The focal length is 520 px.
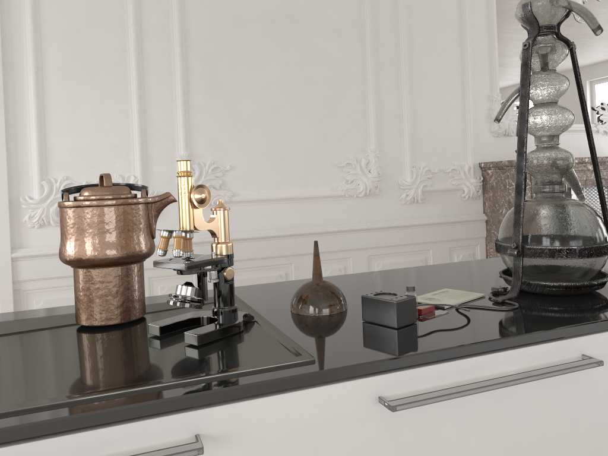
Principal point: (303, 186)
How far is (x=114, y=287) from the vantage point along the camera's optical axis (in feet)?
3.16

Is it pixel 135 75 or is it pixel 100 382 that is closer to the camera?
pixel 100 382

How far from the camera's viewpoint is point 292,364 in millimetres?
707

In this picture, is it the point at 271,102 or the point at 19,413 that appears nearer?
the point at 19,413

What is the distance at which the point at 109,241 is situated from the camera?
0.94 m

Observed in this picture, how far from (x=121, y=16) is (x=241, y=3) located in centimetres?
81

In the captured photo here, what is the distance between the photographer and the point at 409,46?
4132 mm

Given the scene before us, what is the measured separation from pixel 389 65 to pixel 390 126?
475mm

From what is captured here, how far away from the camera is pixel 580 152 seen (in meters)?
4.75

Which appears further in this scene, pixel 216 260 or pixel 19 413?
pixel 216 260

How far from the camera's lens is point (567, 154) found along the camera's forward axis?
106 centimetres

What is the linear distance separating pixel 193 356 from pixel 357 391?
244 millimetres

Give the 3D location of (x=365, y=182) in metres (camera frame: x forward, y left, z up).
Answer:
(3.94, -0.46, 0.03)

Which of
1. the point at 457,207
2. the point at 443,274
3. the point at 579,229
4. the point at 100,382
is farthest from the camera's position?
the point at 457,207

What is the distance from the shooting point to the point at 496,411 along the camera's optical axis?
0.78 m

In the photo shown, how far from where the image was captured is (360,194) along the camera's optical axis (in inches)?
155

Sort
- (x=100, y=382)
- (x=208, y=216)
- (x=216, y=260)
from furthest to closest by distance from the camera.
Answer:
(x=208, y=216)
(x=216, y=260)
(x=100, y=382)

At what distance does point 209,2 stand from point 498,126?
2.52m

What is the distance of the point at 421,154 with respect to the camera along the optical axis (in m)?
4.16

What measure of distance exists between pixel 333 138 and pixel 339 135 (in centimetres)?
6

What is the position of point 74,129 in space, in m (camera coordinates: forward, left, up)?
(3.28, 1.43, 0.35)

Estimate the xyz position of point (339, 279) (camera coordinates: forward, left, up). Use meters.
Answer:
(1.32, -0.09, -0.23)

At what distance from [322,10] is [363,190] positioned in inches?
53.8
